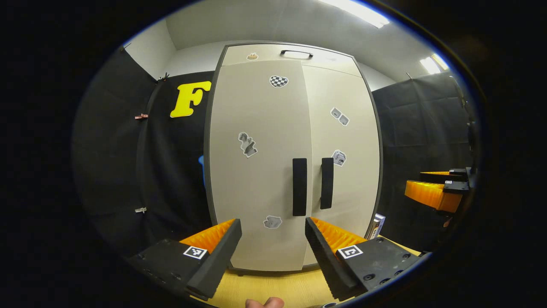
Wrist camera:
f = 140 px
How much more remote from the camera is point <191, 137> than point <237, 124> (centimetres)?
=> I'd say 43.4 cm.
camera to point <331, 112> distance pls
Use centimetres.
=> The camera is 33.3 cm from point <331, 112>.
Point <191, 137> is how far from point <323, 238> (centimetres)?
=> Just about 86.6 cm.
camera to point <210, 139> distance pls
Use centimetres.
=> Point <210, 139> sits about 30.3 cm away.
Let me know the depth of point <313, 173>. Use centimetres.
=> Estimated at 31.9 cm.
